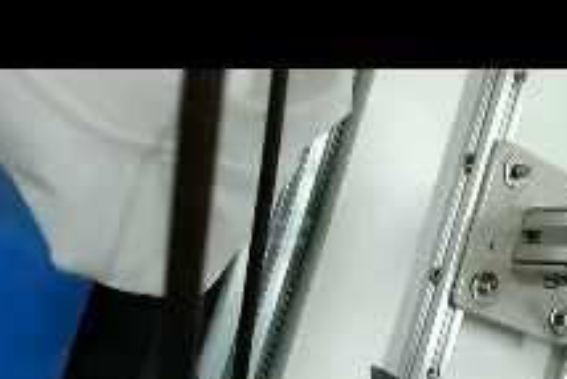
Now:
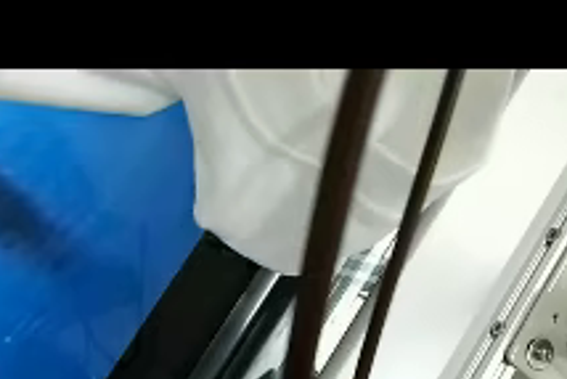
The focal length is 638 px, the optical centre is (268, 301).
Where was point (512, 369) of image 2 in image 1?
[461, 312]
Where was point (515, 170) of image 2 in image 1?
[413, 104]
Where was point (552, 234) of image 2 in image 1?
[469, 160]
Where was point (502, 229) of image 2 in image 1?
[415, 169]
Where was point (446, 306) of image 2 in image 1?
[378, 266]
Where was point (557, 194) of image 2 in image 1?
[464, 116]
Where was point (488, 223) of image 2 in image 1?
[400, 167]
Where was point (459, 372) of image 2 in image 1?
[409, 328]
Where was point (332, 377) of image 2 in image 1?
[278, 375]
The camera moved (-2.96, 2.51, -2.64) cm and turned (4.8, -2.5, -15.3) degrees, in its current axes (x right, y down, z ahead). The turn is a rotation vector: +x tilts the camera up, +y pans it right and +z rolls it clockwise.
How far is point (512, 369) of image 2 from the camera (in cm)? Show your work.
Same point in image 1: (461, 312)
Lens distortion: small
Without the rotation = (461, 312) rotated by (-4.8, 2.5, 15.3) degrees = (476, 421)
Parallax in y = 421 - 369 = 52 px
Pixels from centre = 421 - 301 = 120 px
Depth = (focal length * move down - pixels from centre * move ahead) / parallax = (638 * 2.51 - 120 * (-2.64)) / 52 = (1601.38 - (-316.8)) / 52 = 1918.18 / 52 = 36.9 cm
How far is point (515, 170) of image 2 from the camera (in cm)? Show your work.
Same point in image 1: (413, 104)
Lens distortion: small
Without the rotation = (413, 104) rotated by (-4.8, 2.5, 15.3) degrees = (479, 207)
Parallax in y = 207 - 170 = 37 px
Pixels from centre = 207 - 301 = -94 px
Depth = (focal length * move down - pixels from centre * move ahead) / parallax = (638 * 2.51 - (-94) * (-2.64)) / 37 = (1601.38 - 248.16) / 37 = 1353.22 / 37 = 36.6 cm
